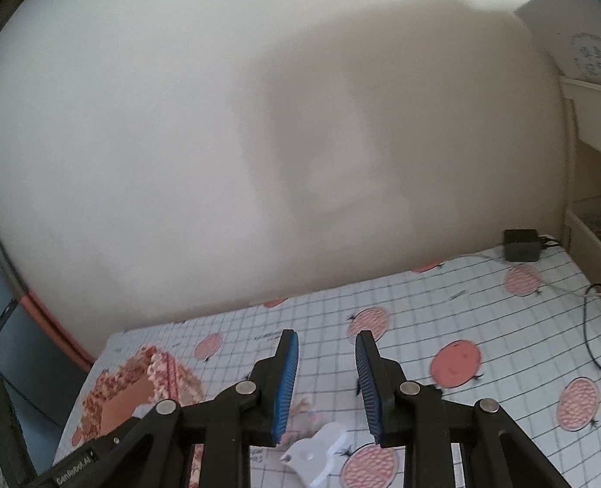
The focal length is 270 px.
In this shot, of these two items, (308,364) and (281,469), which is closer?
(281,469)

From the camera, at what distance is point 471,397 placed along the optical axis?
0.718 ft

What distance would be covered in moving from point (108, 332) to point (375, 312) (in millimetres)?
1117

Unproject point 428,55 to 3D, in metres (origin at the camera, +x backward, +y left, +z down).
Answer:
(-0.299, -0.185, -0.293)

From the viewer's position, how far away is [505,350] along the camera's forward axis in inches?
9.42

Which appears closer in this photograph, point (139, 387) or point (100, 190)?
point (139, 387)

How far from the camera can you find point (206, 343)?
503 mm

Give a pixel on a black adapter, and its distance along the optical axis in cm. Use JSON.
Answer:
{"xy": [521, 245], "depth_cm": 31.2}

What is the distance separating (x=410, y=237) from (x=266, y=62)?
0.39 metres

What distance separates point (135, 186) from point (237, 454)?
1.971 ft

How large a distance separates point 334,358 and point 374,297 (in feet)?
0.40

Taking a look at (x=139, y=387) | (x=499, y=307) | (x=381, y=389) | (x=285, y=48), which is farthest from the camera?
(x=139, y=387)

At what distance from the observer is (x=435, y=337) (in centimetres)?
30.9

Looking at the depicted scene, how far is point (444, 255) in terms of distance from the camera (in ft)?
1.54

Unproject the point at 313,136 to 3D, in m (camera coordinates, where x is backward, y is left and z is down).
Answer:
(-0.407, -0.019, -0.173)

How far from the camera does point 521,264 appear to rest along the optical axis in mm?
320

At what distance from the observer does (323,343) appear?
38.7 centimetres

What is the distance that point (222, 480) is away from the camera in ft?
0.13
